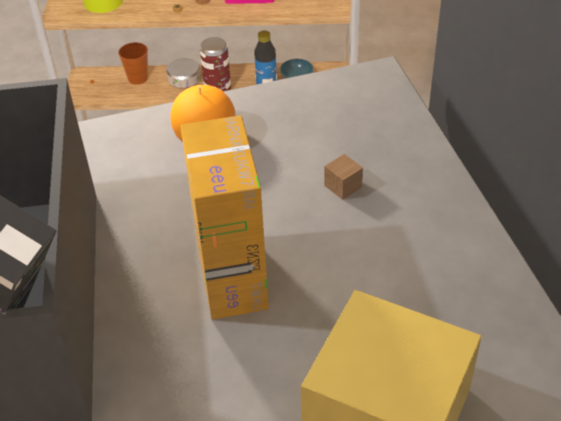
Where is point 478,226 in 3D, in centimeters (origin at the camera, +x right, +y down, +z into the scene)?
(21.6, 1.8, 98.7)

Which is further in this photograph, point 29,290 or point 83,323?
point 83,323

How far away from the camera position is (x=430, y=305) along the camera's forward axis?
0.91m

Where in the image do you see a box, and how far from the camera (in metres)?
(227, 215), 0.806 metres

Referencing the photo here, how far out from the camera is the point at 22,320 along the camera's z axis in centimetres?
71.0

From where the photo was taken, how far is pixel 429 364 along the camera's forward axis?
762 mm

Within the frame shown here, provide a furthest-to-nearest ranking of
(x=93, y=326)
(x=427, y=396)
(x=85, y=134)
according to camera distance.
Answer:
(x=85, y=134) > (x=93, y=326) > (x=427, y=396)

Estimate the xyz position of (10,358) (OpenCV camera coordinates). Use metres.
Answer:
(-0.222, 0.121, 0.743)

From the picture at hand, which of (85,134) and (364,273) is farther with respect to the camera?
(85,134)

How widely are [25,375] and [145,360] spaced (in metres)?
0.14

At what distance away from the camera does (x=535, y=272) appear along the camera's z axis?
108.8cm

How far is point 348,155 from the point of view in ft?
3.52

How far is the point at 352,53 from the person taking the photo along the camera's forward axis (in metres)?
2.07

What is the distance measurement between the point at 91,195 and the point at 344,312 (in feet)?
1.14

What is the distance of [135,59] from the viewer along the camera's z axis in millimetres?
2184

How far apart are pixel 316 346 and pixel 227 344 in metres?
0.09

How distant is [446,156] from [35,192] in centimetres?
47.5

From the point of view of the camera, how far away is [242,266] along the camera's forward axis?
0.86 m
